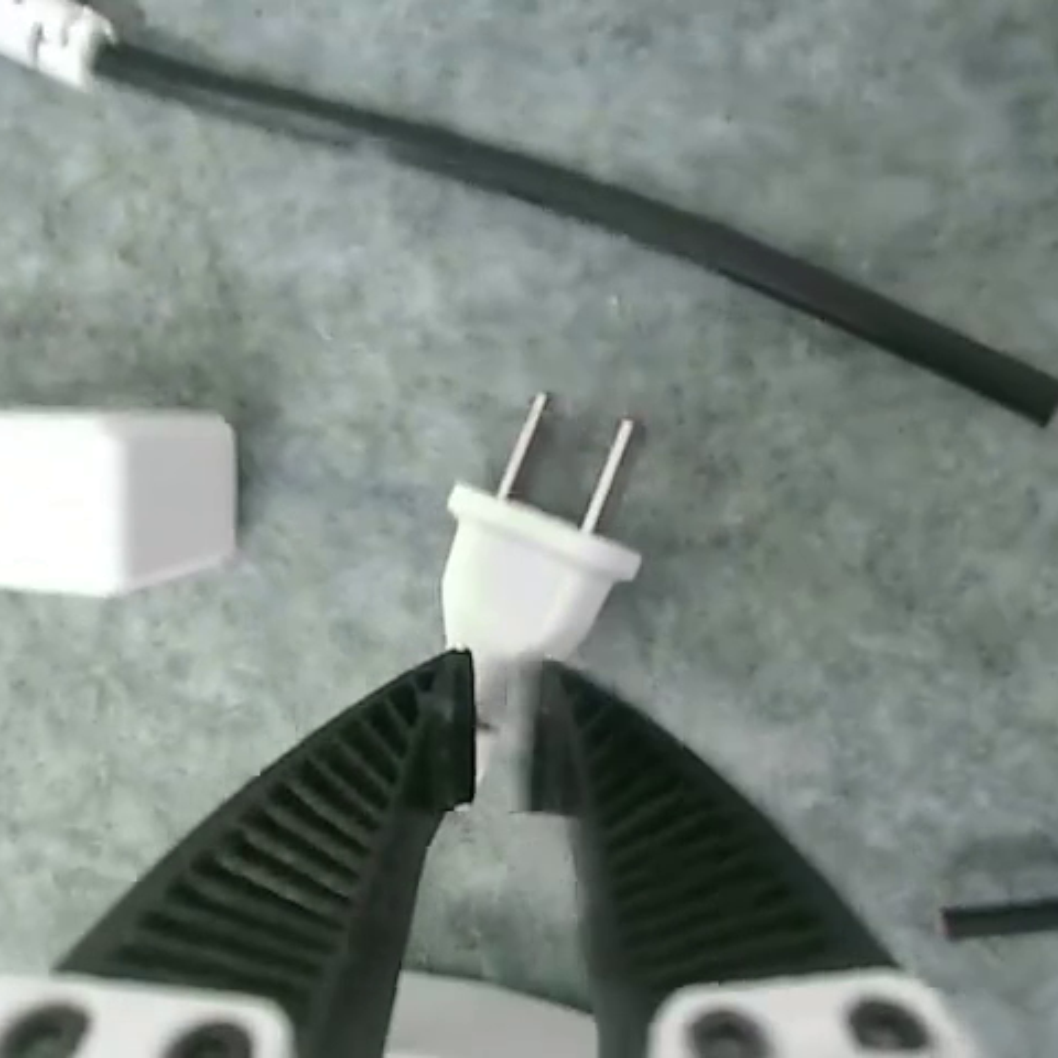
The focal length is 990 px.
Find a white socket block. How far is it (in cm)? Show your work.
Pixel: (38, 499)
Endpoints: (36, 591), (39, 408)
Span in pixels = sqrt((39 - 36)^2 + (591 - 408)^2) = 183 px
Actual span: about 2.2 cm
Distance from the camera = focal length * actual span / span in pixels = 990 * 2.2 / 183 = 11.9 cm
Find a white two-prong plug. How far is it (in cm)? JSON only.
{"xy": [538, 569], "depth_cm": 12.3}
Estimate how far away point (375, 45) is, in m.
0.13
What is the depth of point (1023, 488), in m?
0.12
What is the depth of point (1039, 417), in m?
0.11
